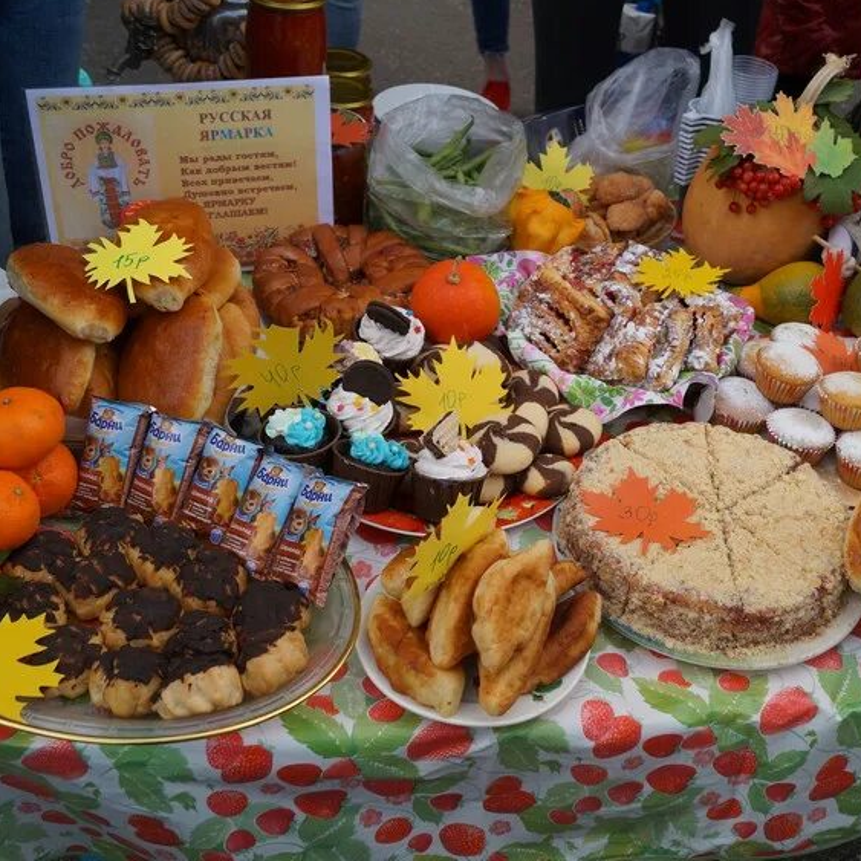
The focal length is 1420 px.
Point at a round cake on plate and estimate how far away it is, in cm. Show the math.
Pixel: (734, 549)
Endpoints: (569, 494), (844, 586)
Span in the image = √((844 - 569)² + (586 - 494)²) = 290 px
Physical span ≈ 25.5 cm
Distance from the camera = focal length · physical span / span in the image = 1420 · 25.5 / 290 = 124.9 cm
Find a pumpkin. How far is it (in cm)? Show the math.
Pixel: (747, 231)
Endpoints: (681, 219), (811, 242)
Span in the image = √((811 - 681)² + (242 - 219)²) = 132 px
Physical span ≈ 15.2 cm
Distance from the camera = focal length · physical span / span in the image = 1420 · 15.2 / 132 = 163.5 cm
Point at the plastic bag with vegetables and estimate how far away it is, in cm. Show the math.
Pixel: (445, 175)
Endpoints: (421, 246), (473, 98)
Span in the image = √((473 - 421)² + (246 - 98)²) = 157 px
Physical span ≈ 18.2 cm
Distance from the camera = focal length · physical span / span in the image = 1420 · 18.2 / 157 = 164.6 cm
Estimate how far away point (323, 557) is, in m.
1.173
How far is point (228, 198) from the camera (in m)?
1.515
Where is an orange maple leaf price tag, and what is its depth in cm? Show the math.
Pixel: (644, 513)
Endpoints: (583, 499), (708, 534)
Span in the image = √((708 - 583)² + (534 - 499)²) = 130 px
Physical span ≈ 11.5 cm
Distance from the camera = focal length · physical span / span in the image = 1420 · 11.5 / 130 = 125.6 cm
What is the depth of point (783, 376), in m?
1.421
